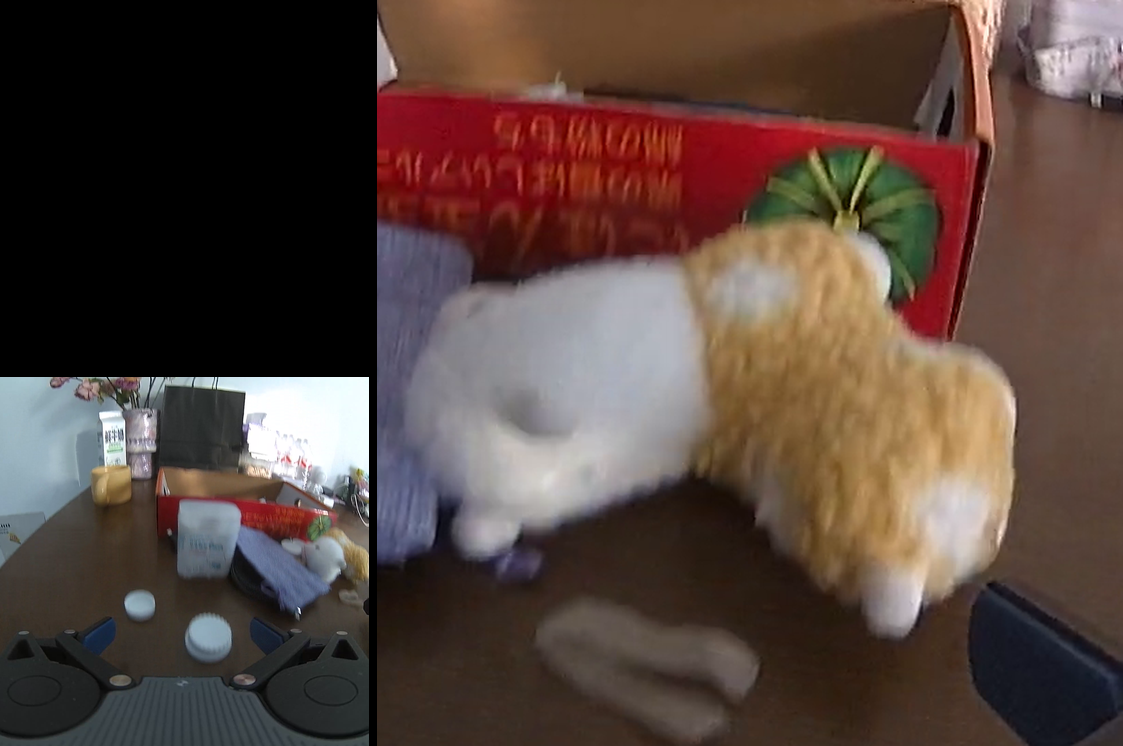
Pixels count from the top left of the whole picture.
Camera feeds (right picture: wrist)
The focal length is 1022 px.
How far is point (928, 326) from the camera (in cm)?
30.4
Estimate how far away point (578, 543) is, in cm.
23.7
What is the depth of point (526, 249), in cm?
32.7
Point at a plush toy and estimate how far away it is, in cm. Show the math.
Position in the image: (723, 399)
Endpoints: (421, 347), (1015, 461)
Size in the image = √((1015 − 421)² + (461 − 347)²) = 605 px
Actual size ≈ 13.0 cm
Depth = focal length × actual size / size in the image = 1022 × 13.0 / 605 = 22.0 cm
